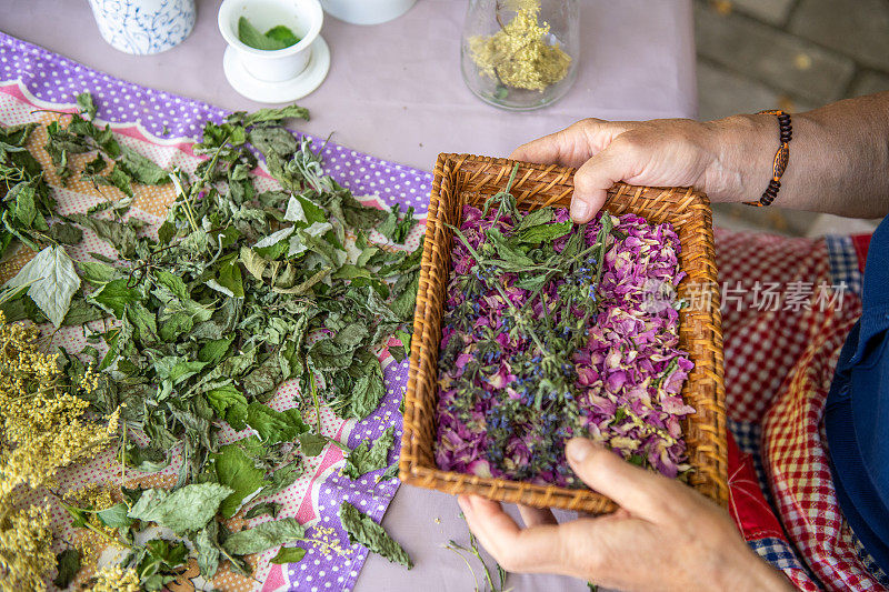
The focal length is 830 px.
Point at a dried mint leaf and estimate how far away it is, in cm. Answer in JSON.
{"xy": [180, 507], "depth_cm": 62.3}
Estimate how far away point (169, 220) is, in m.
0.716
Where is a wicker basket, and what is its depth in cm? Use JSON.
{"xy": [692, 324], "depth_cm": 59.8}
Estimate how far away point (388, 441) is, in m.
0.664
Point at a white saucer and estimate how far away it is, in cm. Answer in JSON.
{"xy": [282, 87], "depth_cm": 77.6}
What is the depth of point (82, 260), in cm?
71.4
